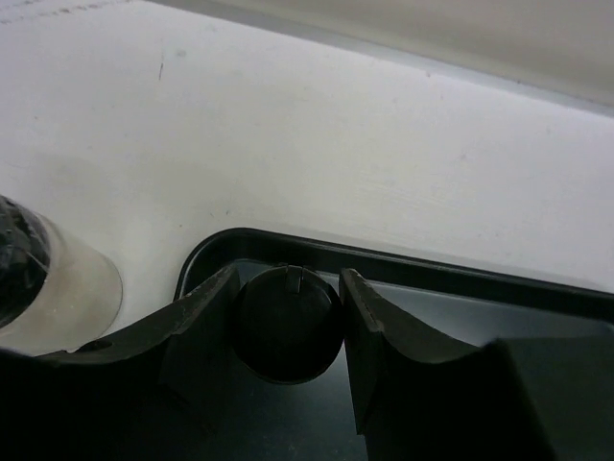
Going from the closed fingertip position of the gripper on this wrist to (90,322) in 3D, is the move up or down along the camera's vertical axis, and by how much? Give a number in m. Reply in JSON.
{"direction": "down", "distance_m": 0.032}

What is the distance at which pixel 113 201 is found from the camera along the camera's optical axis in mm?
262

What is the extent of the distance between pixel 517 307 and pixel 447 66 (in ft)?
0.733

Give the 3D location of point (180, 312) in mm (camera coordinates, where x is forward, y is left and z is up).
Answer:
(97, 31, -20)

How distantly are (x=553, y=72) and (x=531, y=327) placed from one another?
246 mm

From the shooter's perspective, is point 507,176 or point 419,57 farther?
point 419,57

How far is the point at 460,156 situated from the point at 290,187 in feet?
0.482

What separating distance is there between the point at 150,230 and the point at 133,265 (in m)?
0.027

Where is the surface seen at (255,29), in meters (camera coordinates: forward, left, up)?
(0.324, 0.039, 0.180)

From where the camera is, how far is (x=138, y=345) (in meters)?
0.074

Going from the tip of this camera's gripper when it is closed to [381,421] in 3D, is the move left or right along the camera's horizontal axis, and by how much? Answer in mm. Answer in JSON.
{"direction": "right", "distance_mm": 21}

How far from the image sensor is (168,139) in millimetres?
282

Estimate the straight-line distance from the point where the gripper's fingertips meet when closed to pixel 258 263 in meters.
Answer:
0.112

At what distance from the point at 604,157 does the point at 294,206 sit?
0.932 feet

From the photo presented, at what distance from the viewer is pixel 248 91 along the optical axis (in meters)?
0.304

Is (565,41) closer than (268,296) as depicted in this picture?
No

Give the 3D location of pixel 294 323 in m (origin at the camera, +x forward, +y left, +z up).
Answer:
(0.129, 0.002, -0.030)

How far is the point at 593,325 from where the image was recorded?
277 millimetres

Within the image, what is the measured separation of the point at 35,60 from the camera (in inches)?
11.38

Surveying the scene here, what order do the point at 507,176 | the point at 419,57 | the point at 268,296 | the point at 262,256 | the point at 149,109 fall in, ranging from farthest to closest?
1. the point at 419,57
2. the point at 507,176
3. the point at 149,109
4. the point at 262,256
5. the point at 268,296

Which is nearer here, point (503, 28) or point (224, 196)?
point (224, 196)

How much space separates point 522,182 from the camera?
12.18 inches

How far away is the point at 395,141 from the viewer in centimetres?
30.6

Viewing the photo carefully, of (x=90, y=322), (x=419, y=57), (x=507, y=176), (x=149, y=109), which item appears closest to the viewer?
(x=90, y=322)

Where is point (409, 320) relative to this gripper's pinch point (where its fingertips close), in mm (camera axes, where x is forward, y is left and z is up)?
(-58, -31, -4)

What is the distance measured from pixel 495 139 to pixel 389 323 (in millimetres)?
293

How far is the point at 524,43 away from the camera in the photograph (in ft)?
1.081
